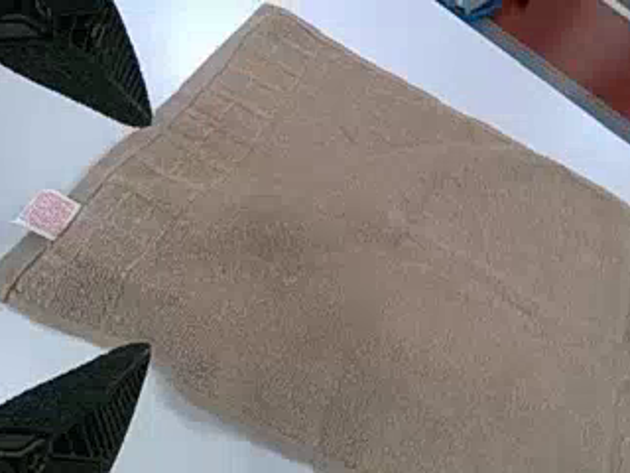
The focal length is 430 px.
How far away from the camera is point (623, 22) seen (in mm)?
2309

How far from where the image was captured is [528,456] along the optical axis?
10.83 inches

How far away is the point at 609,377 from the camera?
1.035 feet

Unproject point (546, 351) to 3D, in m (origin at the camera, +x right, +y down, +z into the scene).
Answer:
(0.172, 0.085, 0.312)

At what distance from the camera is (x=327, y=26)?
0.405 meters

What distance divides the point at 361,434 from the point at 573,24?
262.3 centimetres

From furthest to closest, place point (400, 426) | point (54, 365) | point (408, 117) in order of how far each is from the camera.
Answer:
point (408, 117) → point (400, 426) → point (54, 365)

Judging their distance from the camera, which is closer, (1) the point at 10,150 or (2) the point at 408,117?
(1) the point at 10,150

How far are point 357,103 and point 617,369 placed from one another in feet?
0.974

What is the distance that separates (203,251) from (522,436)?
0.244 metres

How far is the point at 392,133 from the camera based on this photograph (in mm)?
366

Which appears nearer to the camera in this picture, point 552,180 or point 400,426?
point 400,426

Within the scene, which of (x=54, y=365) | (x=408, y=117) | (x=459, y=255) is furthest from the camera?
(x=408, y=117)

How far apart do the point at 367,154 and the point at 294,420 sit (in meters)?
0.208

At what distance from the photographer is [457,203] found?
0.351m

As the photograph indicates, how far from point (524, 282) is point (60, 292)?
0.325m

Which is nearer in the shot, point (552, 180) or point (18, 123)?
point (18, 123)

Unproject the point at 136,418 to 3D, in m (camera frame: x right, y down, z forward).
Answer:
(-0.095, 0.097, 0.227)

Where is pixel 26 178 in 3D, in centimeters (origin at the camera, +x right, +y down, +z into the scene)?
(-18.0, -3.6, 26.6)

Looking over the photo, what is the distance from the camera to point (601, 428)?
0.972 ft

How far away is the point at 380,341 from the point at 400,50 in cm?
29.0

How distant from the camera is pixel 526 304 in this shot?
32.5cm

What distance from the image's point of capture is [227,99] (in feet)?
1.107
